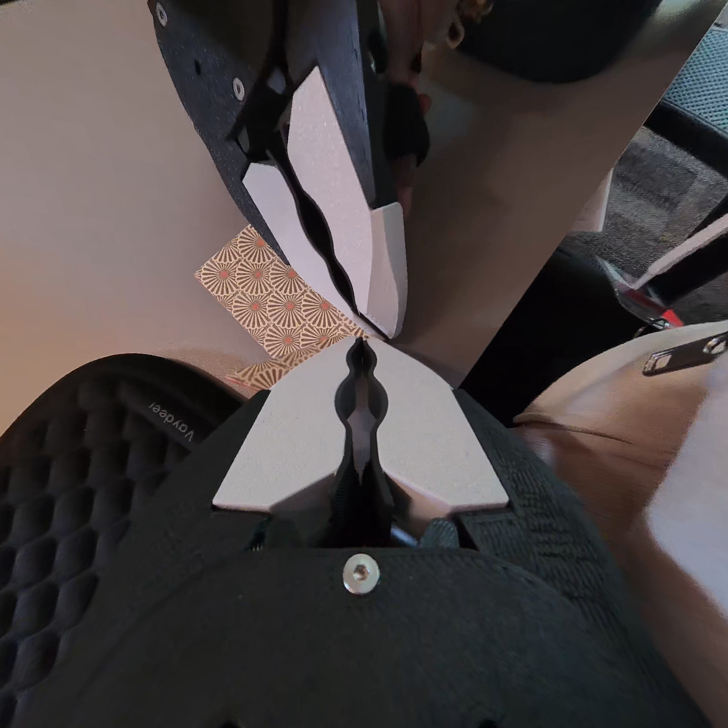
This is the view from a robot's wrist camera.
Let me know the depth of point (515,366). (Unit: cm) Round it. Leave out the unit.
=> 23
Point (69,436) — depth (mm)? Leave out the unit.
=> 127
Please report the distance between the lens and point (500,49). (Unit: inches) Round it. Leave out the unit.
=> 7
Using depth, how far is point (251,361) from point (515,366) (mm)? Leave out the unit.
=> 189
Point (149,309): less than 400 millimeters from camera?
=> Yes
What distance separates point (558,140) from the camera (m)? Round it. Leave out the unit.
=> 0.17
